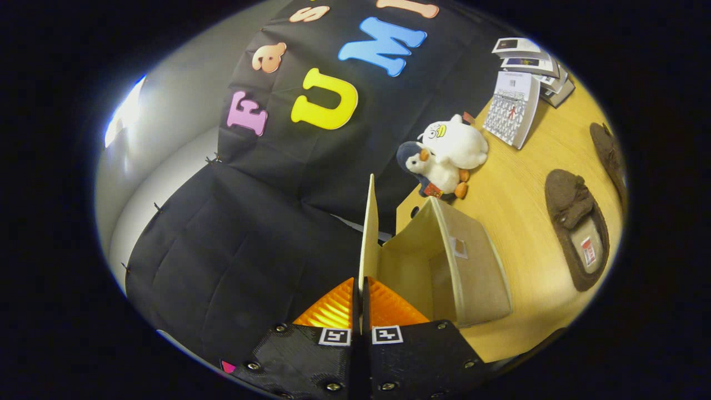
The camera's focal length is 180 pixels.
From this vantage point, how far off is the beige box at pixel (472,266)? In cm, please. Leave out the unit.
21.4
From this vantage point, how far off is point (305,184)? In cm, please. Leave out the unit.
99.4
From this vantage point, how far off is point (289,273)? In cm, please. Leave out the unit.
73.6
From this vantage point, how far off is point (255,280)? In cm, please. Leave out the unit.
64.1
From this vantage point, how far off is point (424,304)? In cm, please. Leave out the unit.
34.7
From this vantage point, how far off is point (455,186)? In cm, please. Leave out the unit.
45.9
